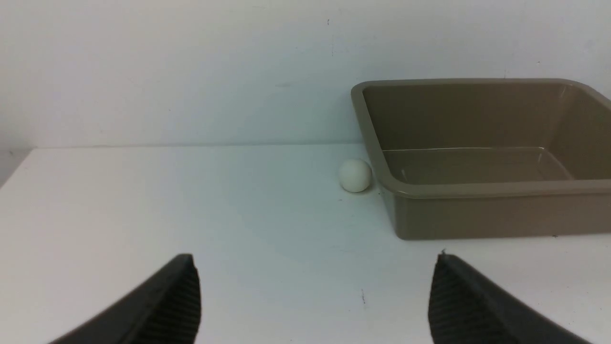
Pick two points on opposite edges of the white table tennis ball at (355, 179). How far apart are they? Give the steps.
Real span ~ 4.0 cm
Opposite edges: (355, 159), (355, 192)
Span in the image = 192 - 159 = 33 px
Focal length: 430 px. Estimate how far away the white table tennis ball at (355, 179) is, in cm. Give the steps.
Depth = focal length * real span / span in the image = 430 * 4.0 / 33 = 52.1 cm
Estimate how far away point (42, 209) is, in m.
0.488
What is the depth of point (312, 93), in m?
0.561
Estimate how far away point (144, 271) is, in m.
0.418
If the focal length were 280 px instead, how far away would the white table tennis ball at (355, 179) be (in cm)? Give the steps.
Depth = focal length * real span / span in the image = 280 * 4.0 / 33 = 33.9 cm
